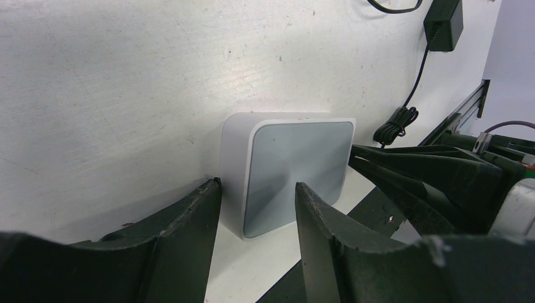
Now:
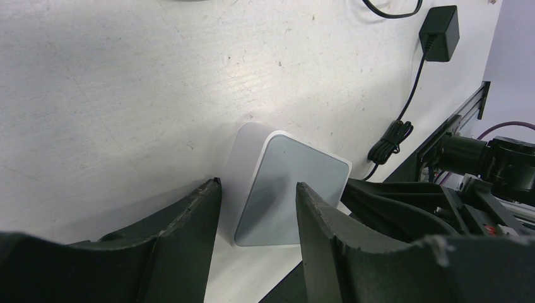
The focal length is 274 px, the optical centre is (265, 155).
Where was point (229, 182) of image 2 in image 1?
[229, 176]
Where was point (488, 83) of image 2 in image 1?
[488, 81]
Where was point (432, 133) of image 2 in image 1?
[432, 131]
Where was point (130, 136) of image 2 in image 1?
[131, 130]
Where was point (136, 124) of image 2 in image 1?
[136, 117]
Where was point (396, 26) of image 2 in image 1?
[396, 23]
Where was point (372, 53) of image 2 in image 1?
[372, 49]
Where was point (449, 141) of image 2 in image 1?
[449, 138]
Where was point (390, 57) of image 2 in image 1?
[390, 54]
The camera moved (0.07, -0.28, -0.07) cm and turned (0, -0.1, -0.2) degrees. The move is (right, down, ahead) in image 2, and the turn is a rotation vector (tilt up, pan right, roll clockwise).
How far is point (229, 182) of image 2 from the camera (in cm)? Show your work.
Same point in image 1: (229, 176)
Lens distortion: small
Corrected for the turn = (229, 176) rotated by (0, 0.1, 0.2) degrees = (229, 176)
Parallax in y = 176 - 182 = -6 px, too small to triangulate
Depth by eye ≈ 14.9 cm
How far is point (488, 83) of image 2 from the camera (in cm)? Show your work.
Same point in image 1: (488, 81)
Lens distortion: small
Corrected for the turn = (488, 81) rotated by (0, 0.1, 0.2) degrees = (489, 82)
Parallax in x = 489 - 488 = 1 px, too small to triangulate
Depth by eye ≈ 62.4 cm
